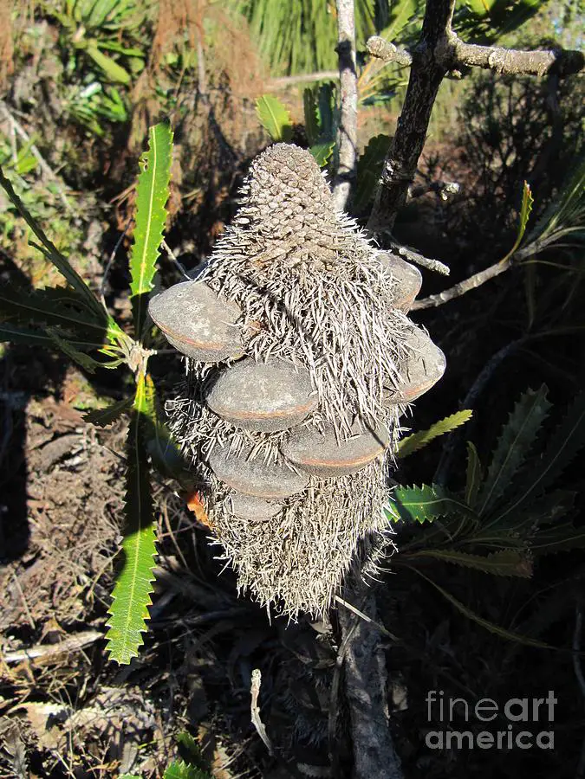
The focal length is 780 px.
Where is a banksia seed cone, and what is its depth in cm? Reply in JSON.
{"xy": [295, 383], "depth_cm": 21.3}
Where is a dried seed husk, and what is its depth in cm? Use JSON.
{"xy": [263, 395], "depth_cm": 21.1}
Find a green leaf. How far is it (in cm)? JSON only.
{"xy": [134, 545], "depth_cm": 29.0}
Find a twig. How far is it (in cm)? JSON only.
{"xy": [463, 286], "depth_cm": 31.1}
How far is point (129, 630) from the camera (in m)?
0.271
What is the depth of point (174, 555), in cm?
46.6
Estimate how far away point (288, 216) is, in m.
0.216
